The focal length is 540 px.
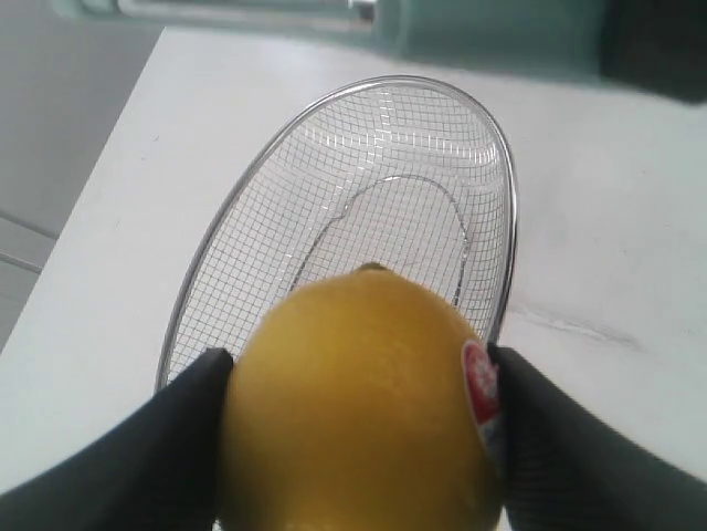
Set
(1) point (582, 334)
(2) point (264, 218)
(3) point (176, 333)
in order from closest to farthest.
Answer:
1. (1) point (582, 334)
2. (3) point (176, 333)
3. (2) point (264, 218)

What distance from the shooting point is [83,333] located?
50.3 cm

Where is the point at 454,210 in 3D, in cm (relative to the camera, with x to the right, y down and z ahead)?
(7.3, -2.1, 38.4)

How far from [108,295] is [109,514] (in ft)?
1.60

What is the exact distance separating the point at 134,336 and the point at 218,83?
10.47 inches

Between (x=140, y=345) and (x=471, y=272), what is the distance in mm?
289

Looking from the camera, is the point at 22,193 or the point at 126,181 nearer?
the point at 126,181

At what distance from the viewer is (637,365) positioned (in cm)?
30.7

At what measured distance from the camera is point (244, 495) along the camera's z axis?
0.09 metres

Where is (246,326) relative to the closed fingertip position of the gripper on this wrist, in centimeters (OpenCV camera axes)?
(-8.0, 3.2, 28.5)

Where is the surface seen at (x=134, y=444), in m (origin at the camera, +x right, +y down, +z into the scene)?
(-0.031, 0.029, 0.079)

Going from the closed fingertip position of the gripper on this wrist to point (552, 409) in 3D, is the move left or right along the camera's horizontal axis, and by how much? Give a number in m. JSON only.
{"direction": "right", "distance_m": 0.031}

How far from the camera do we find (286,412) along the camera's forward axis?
0.300 feet

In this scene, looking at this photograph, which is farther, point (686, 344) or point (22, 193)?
point (22, 193)

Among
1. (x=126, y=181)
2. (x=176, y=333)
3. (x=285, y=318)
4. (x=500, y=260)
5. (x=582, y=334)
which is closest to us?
(x=285, y=318)

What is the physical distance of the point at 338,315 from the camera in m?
0.10

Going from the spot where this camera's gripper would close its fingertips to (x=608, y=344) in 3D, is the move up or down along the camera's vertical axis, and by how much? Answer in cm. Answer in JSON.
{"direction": "down", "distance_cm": 2.8}

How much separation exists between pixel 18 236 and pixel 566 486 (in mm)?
1009

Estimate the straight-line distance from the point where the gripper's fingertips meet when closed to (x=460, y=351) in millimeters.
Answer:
29

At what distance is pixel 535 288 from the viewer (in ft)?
1.14

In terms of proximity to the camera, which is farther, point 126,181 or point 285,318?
point 126,181

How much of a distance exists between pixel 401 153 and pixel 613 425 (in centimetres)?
22.3

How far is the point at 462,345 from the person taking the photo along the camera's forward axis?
4.01 inches

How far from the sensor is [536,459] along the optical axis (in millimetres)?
87

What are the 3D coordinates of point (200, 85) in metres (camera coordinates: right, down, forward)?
(-0.159, -0.163, 0.575)

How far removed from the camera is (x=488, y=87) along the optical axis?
0.42m

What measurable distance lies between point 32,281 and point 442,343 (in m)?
1.03
